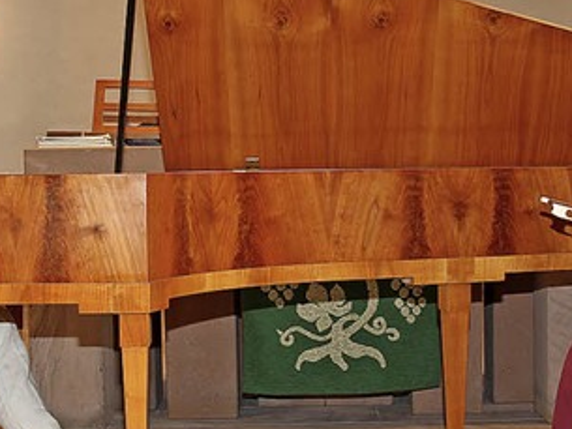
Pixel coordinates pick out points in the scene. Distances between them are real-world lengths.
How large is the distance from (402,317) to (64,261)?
75.1 inches

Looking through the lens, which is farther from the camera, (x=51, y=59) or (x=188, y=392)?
(x=51, y=59)

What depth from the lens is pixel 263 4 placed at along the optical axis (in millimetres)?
3001

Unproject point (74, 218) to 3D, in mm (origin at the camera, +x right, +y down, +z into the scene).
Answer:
(-358, 6, 2595)

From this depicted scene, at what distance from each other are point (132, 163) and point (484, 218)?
61.3 inches

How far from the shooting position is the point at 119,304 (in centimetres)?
260

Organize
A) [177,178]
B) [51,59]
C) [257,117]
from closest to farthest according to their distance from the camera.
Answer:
[177,178] → [257,117] → [51,59]

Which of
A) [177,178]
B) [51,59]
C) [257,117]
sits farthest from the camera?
[51,59]

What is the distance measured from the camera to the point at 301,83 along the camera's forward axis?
10.2 ft

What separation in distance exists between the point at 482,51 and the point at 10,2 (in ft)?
13.2

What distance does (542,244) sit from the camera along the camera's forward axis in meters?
3.06

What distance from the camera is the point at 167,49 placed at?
302cm

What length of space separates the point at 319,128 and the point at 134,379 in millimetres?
748

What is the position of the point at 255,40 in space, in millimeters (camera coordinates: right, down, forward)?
(-59, -346, 3043)

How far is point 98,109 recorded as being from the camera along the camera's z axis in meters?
4.95

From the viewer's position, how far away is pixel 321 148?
319cm

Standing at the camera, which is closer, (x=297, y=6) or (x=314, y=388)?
(x=297, y=6)

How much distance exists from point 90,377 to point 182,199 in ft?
5.85

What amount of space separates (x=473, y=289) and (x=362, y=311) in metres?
0.36

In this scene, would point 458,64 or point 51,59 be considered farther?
point 51,59

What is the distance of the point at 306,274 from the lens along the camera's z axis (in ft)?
9.38

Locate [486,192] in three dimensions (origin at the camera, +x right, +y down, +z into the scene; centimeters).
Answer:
(40, -4, 301)

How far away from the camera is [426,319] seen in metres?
4.37
